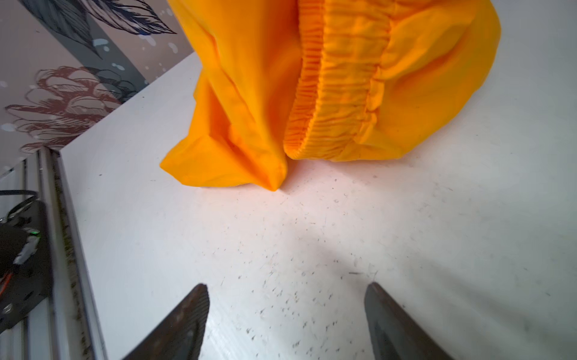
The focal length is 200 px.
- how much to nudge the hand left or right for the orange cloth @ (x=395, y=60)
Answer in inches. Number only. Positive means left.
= -2.4
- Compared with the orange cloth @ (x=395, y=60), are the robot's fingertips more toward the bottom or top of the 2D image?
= bottom
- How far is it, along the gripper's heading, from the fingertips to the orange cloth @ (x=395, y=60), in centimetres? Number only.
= 6.4
